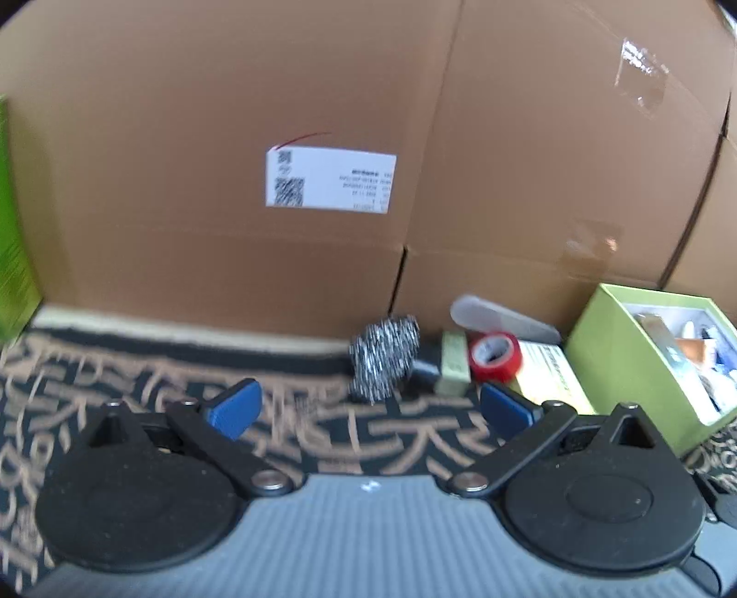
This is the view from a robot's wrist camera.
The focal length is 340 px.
Q: Checking: how far is the surface at (628, 92) from my camera right now?
[a] 356 millimetres
[b] 176 millimetres
A: b
Q: How far into the scene is the steel scourer at (385, 357), counting from the camera?
[a] 465 millimetres
[b] 235 millimetres
A: b
Q: If I drew a straight line from the surface at (314, 424) to the steel scourer at (385, 357), how long would it be?
[a] 66 millimetres
[b] 38 millimetres
A: a
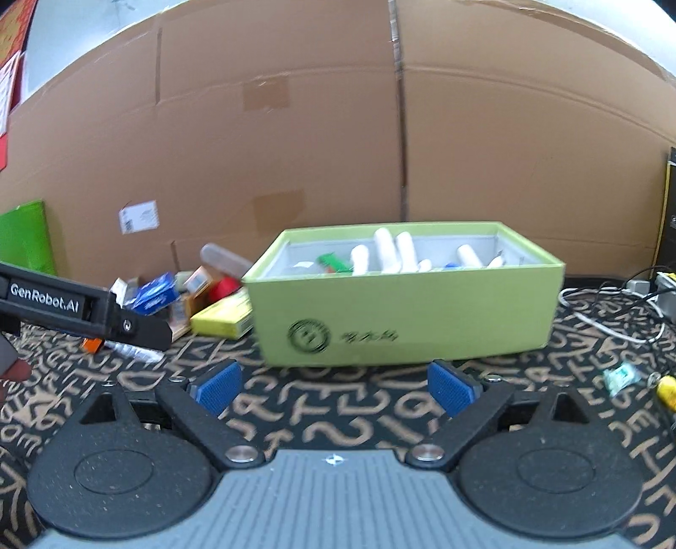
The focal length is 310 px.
Q: Checking: how far is the surface at (467, 317) from my camera right now?
[a] 245 millimetres
[b] 159 millimetres
[c] 104 millimetres
[d] 67 millimetres
A: a
Q: How far into the scene is the green box at (405, 316), counting from the camera?
[a] 349 millimetres
[b] 249 millimetres
A: b
Q: If I drew a straight line from the cardboard wall at (295, 148) to the green box at (405, 316), how long would it be?
[a] 169 millimetres
[b] 397 millimetres
[c] 110 millimetres
[d] 259 millimetres
A: d
